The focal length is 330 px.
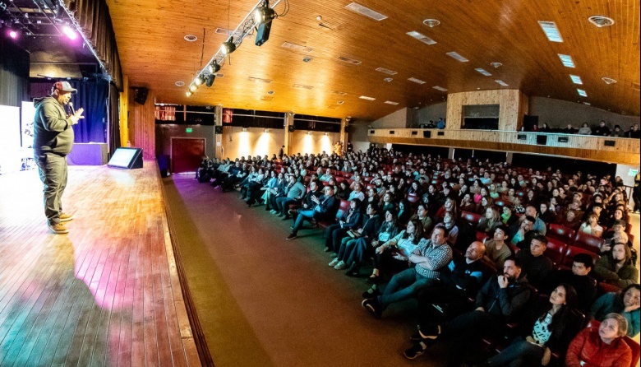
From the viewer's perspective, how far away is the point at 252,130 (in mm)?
19500

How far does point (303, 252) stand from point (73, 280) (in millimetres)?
3565

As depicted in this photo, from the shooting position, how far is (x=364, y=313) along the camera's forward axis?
3.92 meters

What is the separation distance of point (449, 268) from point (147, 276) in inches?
127

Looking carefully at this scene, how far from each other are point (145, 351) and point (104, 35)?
6.69 m

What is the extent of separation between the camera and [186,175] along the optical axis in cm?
1709

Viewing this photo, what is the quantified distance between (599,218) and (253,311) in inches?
240

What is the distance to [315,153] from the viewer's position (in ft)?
74.7

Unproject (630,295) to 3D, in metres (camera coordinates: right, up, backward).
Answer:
(1.82, -0.66, -1.96)

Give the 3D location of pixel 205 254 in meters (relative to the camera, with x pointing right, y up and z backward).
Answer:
(-1.96, -1.21, -5.66)

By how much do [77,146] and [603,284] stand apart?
12336 millimetres

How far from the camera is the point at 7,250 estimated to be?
3420mm

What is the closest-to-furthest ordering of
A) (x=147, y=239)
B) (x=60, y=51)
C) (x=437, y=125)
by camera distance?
1. (x=147, y=239)
2. (x=60, y=51)
3. (x=437, y=125)

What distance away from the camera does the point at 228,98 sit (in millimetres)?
16312

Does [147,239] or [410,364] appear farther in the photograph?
[147,239]

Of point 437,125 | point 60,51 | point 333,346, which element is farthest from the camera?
point 437,125

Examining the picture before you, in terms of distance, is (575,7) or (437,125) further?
(437,125)

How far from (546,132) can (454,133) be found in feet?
13.5

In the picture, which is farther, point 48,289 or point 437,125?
point 437,125

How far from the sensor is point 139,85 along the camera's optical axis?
507 inches

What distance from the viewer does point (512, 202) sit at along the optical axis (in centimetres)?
723

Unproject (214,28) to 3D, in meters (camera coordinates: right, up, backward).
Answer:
(-2.47, 3.60, -7.74)

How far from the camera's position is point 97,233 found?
413 cm
